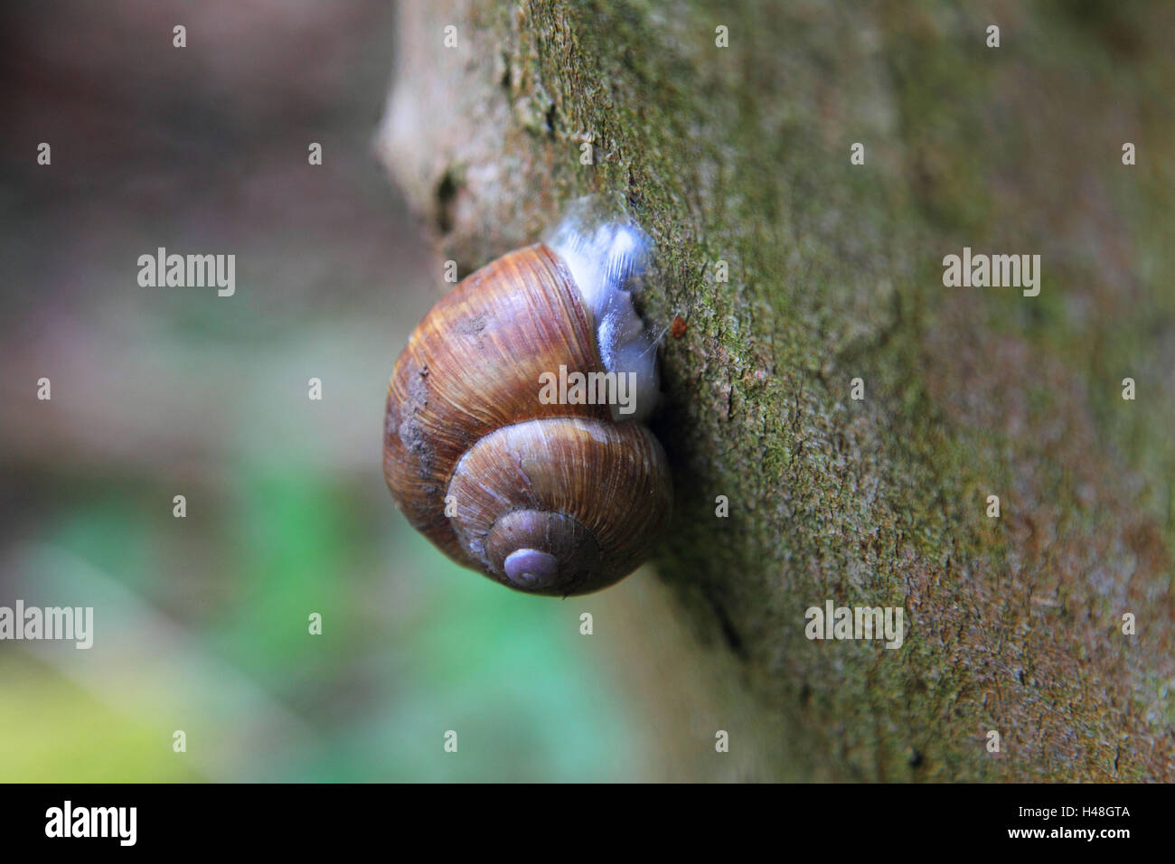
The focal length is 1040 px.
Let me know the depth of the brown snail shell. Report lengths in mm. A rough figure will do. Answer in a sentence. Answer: The distance from the camera to the brown snail shell is 113 millimeters.
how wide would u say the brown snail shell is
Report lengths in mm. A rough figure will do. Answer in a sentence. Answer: The breadth of the brown snail shell is about 37 millimeters.
